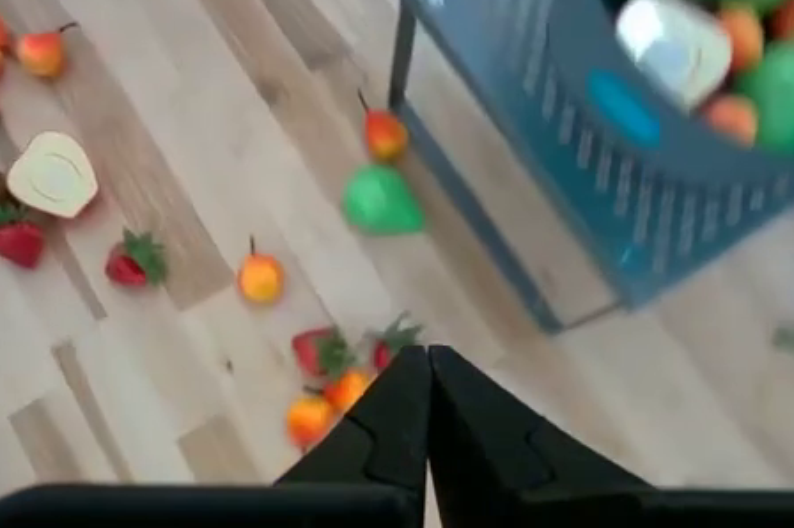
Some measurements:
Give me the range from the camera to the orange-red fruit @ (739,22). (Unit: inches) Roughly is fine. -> About 11 in
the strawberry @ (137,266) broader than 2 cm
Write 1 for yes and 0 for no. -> 1
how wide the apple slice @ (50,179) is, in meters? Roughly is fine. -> About 0.05 m
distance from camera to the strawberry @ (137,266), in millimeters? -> About 390 mm
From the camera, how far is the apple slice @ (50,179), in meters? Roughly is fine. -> About 0.40 m
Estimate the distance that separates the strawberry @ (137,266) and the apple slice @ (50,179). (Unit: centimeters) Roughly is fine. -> About 9 cm
